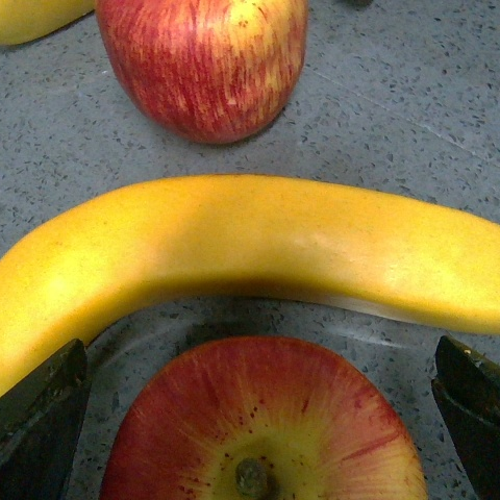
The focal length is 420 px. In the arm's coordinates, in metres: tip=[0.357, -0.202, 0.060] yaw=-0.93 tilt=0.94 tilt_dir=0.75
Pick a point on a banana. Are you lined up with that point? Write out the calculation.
Banana: pixel (391, 255)
Spot straight below the gripper: (258, 331)
Error right in the image ≈ 0.037 m
Error up in the image ≈ 0.022 m
Image right, in the arm's axes = (cos(yaw), sin(yaw)) = (cos(-0.93), sin(-0.93)) = (0.598, -0.802)
Image up, in the arm's axes = (-sin(yaw), cos(yaw)) = (0.802, 0.598)
Move = error right · image right + error up · image up = 0.037 · (0.598, -0.802) + 0.022 · (0.802, 0.598) = (0.040, -0.017) m
New position = tip + move = (0.357, -0.202) + (0.040, -0.017) = (0.397, -0.219) m
Distance to move = √(0.040² + (-0.017)²) = 0.043 m
Lined up (within 0.02 m)? 0.043 ≥ 0.02, so no
